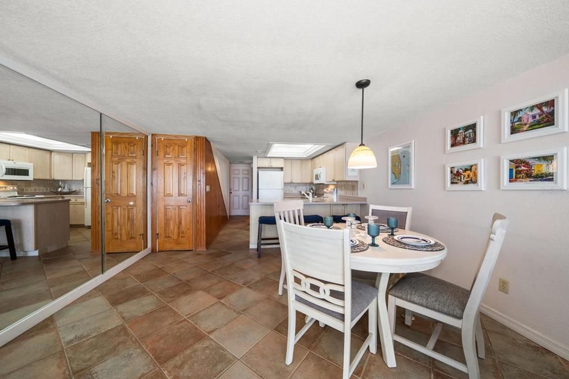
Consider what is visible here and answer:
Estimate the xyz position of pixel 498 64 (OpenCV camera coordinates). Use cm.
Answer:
(171, -100, 157)

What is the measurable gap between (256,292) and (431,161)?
272 centimetres

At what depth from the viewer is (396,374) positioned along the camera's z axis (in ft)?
3.99

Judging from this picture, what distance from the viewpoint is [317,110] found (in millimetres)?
2502

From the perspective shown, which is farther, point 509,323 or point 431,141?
point 431,141

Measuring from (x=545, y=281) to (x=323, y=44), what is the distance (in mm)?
2501

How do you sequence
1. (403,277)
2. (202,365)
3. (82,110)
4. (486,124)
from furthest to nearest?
(82,110) → (486,124) → (403,277) → (202,365)

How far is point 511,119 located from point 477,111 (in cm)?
32

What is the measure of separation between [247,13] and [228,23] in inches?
5.8

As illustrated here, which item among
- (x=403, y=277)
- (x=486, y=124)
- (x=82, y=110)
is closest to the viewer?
(x=403, y=277)

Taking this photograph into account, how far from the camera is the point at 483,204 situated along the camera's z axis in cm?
196

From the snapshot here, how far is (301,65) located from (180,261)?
318 centimetres

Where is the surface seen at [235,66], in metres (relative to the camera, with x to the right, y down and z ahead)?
(-0.41, -1.01, 1.59)

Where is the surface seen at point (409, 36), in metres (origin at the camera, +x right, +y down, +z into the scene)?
(0.81, -0.99, 1.27)

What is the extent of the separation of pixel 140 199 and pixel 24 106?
1.65 metres

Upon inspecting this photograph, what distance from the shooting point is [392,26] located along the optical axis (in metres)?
1.18

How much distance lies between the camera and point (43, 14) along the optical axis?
1.10m

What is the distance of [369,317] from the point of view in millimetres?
1377

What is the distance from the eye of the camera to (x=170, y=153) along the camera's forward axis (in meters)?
3.45

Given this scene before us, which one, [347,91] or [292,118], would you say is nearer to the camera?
[347,91]

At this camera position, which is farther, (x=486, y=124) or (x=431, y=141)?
(x=431, y=141)

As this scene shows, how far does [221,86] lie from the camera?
1.89m

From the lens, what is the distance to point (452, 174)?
2.24m
